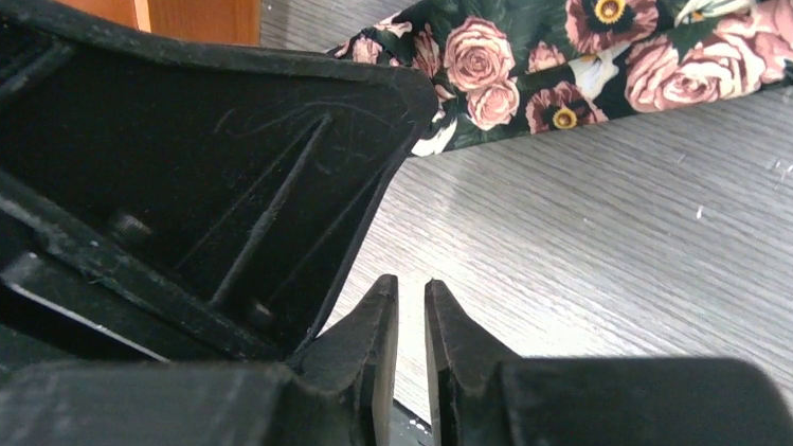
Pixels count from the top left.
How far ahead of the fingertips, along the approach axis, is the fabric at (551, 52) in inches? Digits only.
1.4
